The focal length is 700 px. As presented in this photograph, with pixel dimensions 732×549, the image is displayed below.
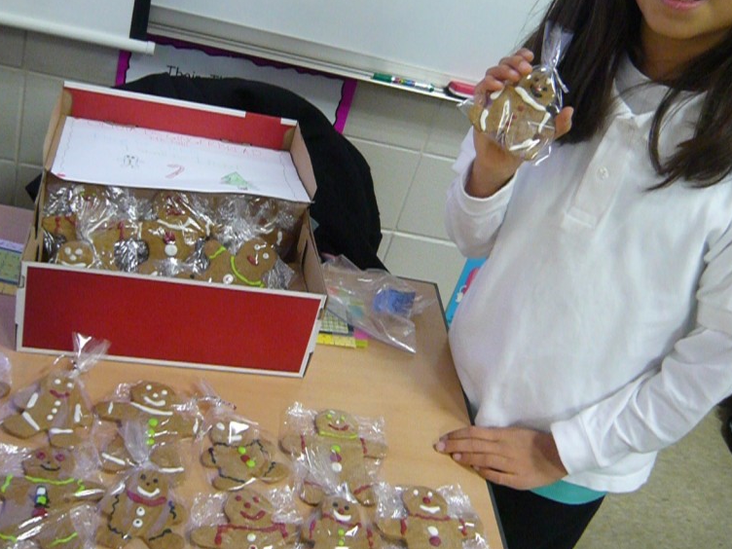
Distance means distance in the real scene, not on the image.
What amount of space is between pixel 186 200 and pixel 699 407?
0.76 metres

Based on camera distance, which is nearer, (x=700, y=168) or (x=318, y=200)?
(x=700, y=168)

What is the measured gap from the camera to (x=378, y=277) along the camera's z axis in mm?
1247

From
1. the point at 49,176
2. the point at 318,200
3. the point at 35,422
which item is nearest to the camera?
the point at 35,422

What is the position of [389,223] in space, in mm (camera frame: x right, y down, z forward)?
(68, -146, 1988)

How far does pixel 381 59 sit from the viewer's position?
1671 millimetres

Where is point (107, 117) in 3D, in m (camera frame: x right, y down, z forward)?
(-0.42, -0.26, 1.14)

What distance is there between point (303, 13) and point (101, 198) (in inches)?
31.8

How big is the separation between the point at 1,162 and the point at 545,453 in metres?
1.50

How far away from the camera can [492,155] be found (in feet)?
3.11

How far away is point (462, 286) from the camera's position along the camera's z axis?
193 centimetres

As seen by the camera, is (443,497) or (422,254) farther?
(422,254)

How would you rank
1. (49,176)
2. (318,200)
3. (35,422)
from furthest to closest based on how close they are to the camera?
(318,200) → (49,176) → (35,422)

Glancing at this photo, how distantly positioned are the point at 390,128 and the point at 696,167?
3.47ft

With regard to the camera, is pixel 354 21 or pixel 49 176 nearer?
pixel 49 176

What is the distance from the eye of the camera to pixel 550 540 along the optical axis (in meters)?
1.16

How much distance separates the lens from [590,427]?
0.95m

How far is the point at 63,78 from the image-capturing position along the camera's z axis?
165 centimetres

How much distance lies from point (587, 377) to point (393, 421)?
272 mm

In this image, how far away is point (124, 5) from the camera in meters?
1.51

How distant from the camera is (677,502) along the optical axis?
2.22 metres

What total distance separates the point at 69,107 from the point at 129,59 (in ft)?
1.87

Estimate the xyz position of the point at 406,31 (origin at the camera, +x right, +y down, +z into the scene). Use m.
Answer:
(0.10, -0.58, 1.65)
